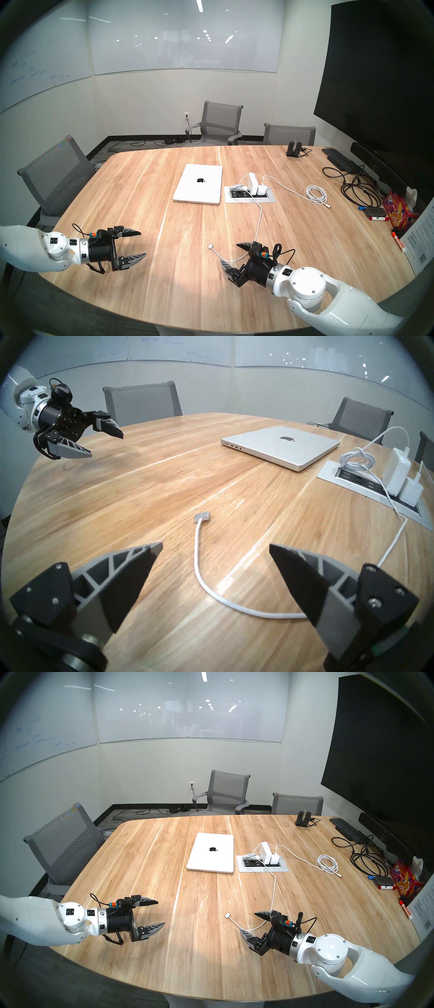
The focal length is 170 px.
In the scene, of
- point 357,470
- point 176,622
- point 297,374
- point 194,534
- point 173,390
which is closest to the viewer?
point 176,622

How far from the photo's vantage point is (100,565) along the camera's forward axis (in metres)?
0.070

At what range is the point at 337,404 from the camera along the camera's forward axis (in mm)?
1776

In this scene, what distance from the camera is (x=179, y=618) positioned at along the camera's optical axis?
0.112 meters

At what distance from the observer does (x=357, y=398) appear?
1.580 meters

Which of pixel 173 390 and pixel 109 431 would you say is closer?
pixel 109 431

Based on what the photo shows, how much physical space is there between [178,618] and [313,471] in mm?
334

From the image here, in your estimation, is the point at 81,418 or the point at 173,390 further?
the point at 173,390

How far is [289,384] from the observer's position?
2.052 metres

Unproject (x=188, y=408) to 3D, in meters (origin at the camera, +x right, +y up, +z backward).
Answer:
(-0.365, 1.287, -2.226)

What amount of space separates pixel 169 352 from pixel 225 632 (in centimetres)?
249.2

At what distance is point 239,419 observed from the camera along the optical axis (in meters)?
0.779

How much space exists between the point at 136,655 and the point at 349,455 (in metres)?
0.415

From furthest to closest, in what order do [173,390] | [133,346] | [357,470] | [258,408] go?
[258,408] → [133,346] → [173,390] → [357,470]

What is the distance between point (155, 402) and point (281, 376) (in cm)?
204.1

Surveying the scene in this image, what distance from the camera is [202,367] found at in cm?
206.6

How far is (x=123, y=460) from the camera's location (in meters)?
0.358

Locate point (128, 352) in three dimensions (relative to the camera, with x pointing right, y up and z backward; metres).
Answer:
(-0.903, 1.555, -1.390)

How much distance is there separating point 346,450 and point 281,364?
7.783ft

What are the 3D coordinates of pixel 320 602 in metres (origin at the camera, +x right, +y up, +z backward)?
(0.044, -0.043, -0.060)

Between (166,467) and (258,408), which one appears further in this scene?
(258,408)

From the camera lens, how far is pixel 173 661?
3.48 inches

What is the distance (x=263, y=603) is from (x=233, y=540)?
6.8 cm
